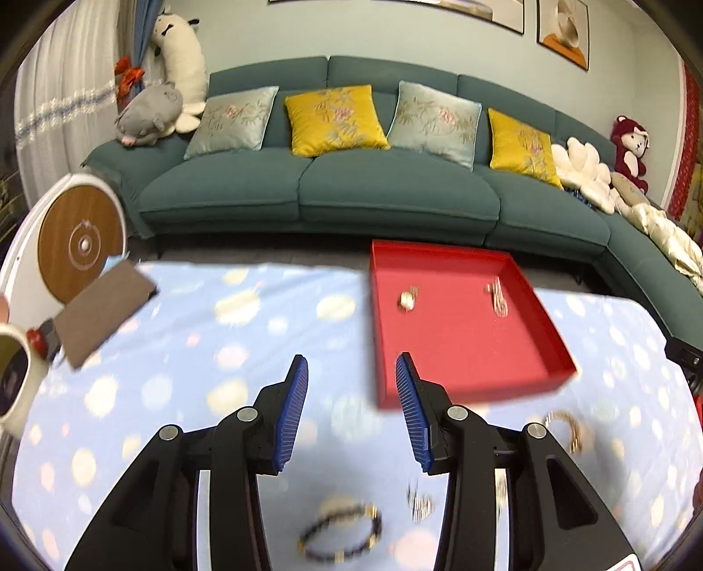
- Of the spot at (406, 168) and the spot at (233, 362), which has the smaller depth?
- the spot at (233, 362)
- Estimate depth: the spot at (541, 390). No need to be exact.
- 24 centimetres
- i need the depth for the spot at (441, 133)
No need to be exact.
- 101 centimetres
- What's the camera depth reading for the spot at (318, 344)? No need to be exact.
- 31 centimetres
